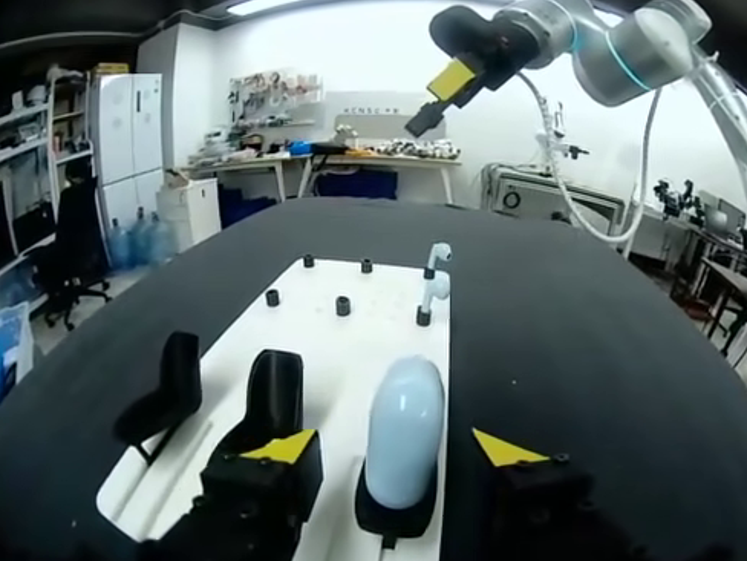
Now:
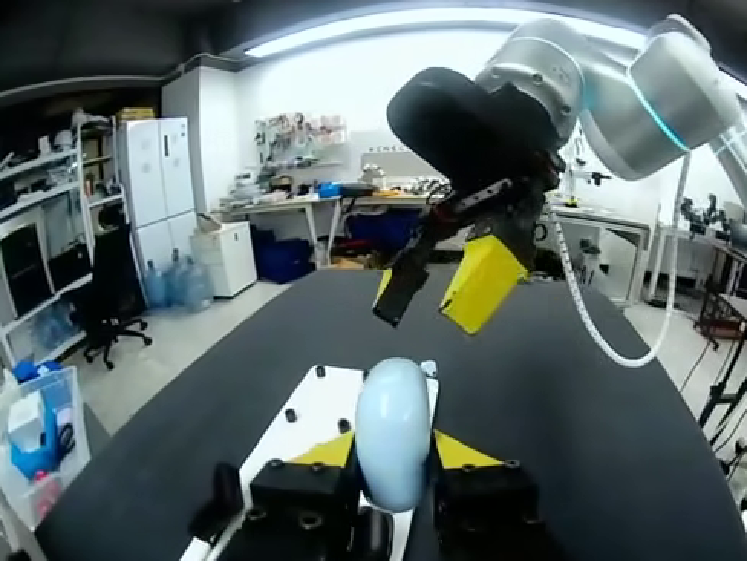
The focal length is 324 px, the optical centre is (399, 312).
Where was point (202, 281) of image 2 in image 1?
[167, 237]
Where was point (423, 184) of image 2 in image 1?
[397, 146]
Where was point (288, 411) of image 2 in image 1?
[269, 293]
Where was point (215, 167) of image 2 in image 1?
[186, 126]
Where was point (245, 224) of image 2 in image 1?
[213, 181]
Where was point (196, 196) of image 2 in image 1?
[165, 154]
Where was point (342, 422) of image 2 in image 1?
[340, 299]
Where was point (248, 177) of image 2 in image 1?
[219, 135]
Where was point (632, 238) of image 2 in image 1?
[606, 212]
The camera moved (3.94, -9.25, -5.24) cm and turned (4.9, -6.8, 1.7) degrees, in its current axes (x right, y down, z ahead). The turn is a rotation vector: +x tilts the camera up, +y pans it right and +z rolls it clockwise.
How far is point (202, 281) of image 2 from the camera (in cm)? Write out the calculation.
In image 1: (167, 237)
Lens distortion: too large to triangulate
Estimated depth ≈ 238.1 cm
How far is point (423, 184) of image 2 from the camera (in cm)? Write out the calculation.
In image 1: (397, 146)
Lens distortion: too large to triangulate
Estimated depth ≈ 267.1 cm
